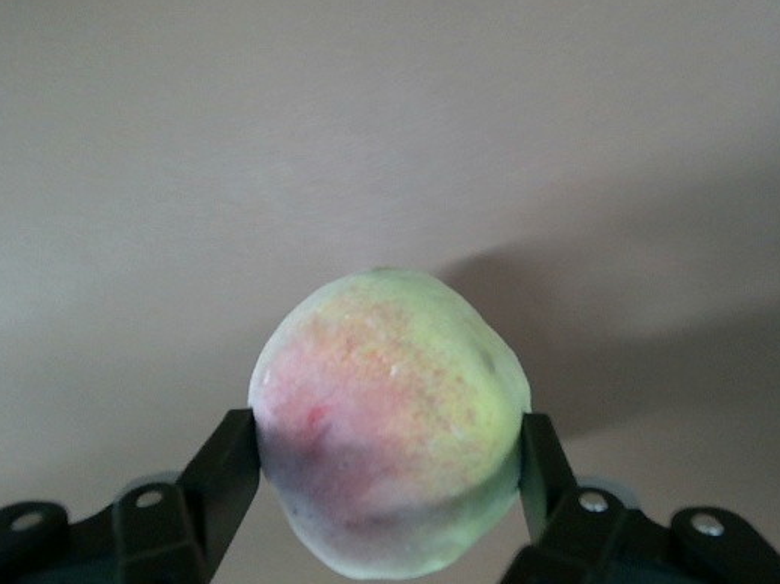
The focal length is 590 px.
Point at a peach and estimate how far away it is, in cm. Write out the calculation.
Location: (389, 396)
Opposite edges: (288, 316), (485, 531)
Apparent span = √((485 − 288)² + (531 − 316)²) = 292 px
Actual span ≈ 7.1 cm
Distance = focal length × actual span ÷ apparent span = 590 × 7.1 ÷ 292 = 14.3 cm
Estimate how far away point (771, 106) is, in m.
0.214
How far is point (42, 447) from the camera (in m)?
0.291
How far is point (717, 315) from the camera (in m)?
0.224
